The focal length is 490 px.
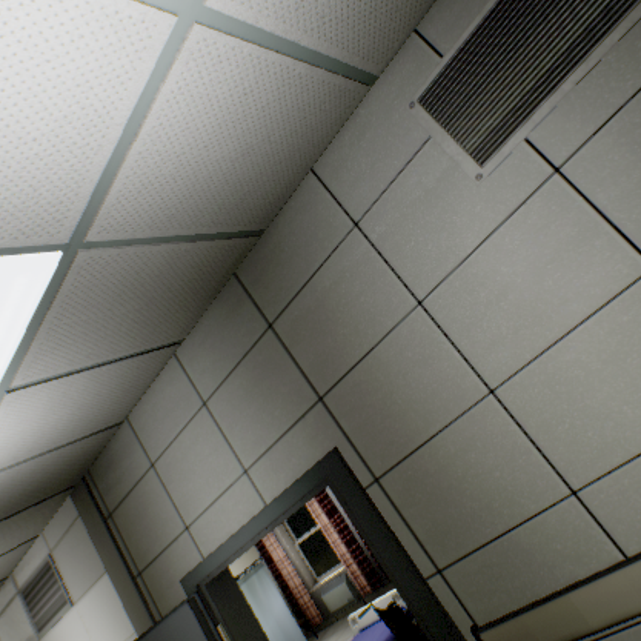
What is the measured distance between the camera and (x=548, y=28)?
5.26ft

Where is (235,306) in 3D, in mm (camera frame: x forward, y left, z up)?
(2951, 472, 100)

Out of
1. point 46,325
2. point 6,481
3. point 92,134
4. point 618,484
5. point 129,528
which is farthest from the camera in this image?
point 129,528

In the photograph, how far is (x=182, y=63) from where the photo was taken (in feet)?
4.81

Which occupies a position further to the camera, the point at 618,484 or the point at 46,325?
the point at 46,325

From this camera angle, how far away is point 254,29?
1.51 m

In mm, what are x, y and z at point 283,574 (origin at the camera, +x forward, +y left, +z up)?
(10857, 639, -4998)

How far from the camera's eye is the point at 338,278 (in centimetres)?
245

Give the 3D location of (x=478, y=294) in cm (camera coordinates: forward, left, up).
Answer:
(201, -67, 12)

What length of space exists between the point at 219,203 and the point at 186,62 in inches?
30.8

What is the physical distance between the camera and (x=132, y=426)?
12.7 feet

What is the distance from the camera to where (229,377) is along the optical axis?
3102mm

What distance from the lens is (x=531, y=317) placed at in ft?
6.22

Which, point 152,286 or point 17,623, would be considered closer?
point 152,286

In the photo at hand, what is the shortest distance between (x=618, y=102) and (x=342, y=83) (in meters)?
1.07

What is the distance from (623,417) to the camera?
177 centimetres

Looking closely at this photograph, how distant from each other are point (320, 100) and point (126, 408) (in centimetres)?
261

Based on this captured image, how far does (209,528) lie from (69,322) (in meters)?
1.80

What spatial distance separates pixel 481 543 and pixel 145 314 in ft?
6.43

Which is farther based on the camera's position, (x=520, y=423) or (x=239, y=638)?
(x=239, y=638)

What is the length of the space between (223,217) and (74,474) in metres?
2.85

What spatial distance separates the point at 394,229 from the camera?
86.5 inches

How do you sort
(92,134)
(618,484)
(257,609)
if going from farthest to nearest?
(257,609) → (618,484) → (92,134)
